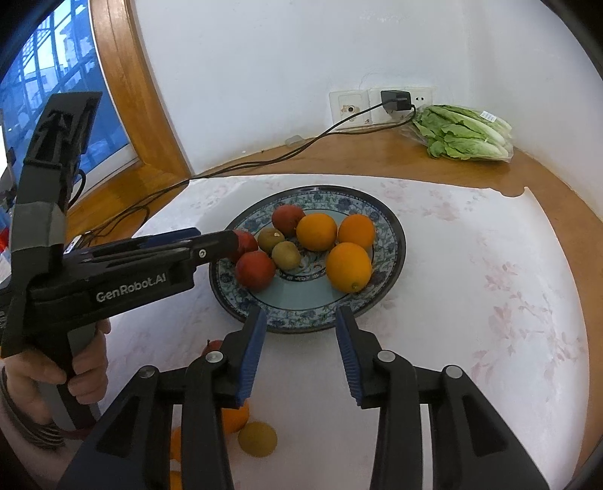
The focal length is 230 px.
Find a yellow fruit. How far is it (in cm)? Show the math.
Pixel: (348, 262)
Edges: (348, 242), (348, 293)
Span in the image = 293 - 242 = 51 px
Real span ≈ 3.6 cm
Depth = focal length · real span / span in the image = 230 · 3.6 / 51 = 16.2 cm
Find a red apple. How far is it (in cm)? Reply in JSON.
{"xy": [248, 244], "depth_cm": 19.6}
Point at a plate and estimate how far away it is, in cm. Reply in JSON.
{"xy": [300, 302], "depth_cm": 17.6}
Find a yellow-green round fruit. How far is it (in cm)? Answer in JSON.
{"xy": [258, 441], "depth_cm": 9.8}
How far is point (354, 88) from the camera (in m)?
0.397
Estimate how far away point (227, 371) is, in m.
0.073
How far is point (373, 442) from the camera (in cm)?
9.9
